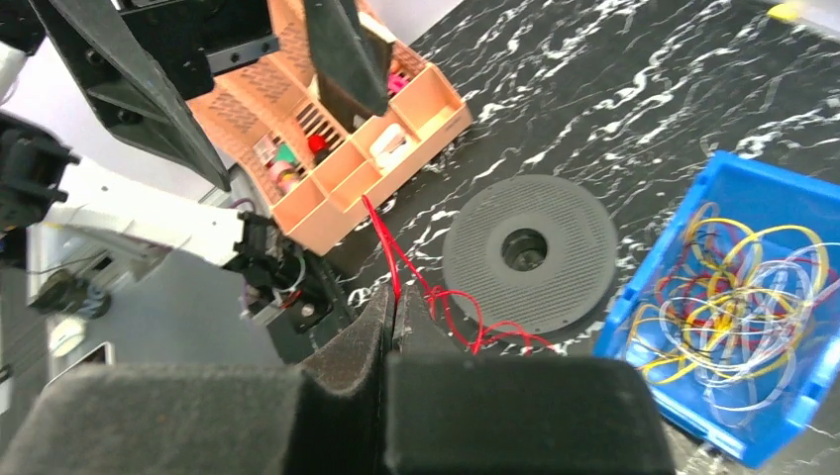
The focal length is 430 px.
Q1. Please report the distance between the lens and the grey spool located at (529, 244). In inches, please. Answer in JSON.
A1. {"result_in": 20.8}

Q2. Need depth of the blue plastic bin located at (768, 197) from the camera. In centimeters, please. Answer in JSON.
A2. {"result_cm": 40.2}

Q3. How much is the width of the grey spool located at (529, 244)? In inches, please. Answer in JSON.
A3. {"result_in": 7.7}

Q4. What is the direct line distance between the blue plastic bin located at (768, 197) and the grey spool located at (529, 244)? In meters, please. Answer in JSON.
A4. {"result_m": 0.237}

